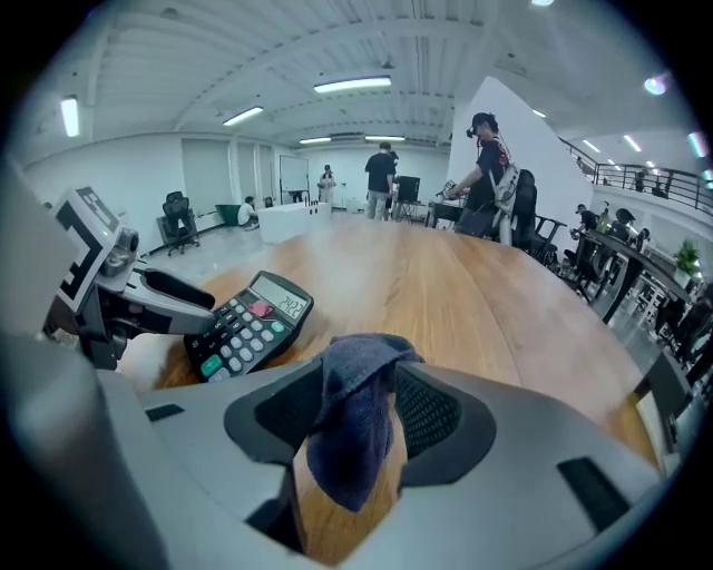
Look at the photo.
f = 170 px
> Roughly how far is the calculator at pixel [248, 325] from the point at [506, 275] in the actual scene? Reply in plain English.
In the real scene, the calculator at pixel [248, 325] and the point at [506, 275] are separated by 0.590 m, point to point.
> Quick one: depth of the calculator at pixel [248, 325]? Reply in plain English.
The distance between the lens and the calculator at pixel [248, 325] is 0.165 m.
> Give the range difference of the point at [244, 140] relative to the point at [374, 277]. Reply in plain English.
The depth offset of the point at [244, 140] relative to the point at [374, 277] is 3.430 m.
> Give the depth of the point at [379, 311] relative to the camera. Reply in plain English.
From the viewpoint of this photo, the point at [379, 311] is 0.243 m away.
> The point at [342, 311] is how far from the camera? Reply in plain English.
The point at [342, 311] appears at a camera distance of 0.239 m.
